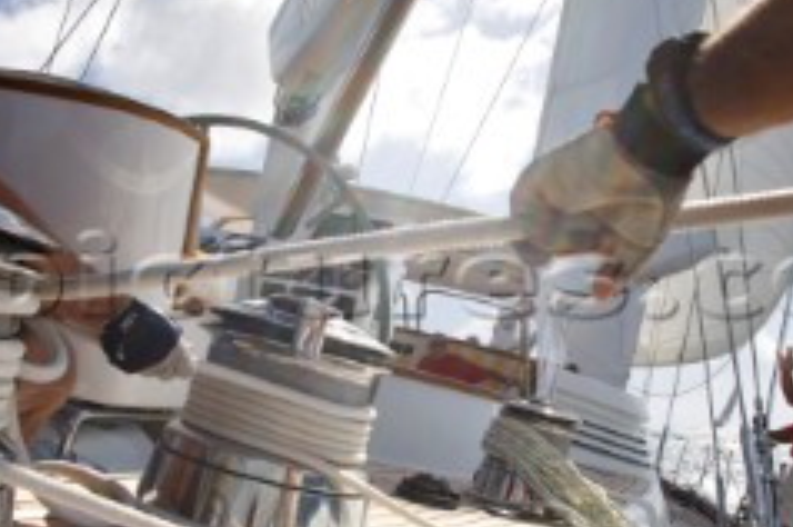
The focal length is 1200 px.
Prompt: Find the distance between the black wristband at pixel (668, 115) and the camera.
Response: 76.5 cm

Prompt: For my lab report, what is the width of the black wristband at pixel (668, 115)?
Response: 7.6 cm

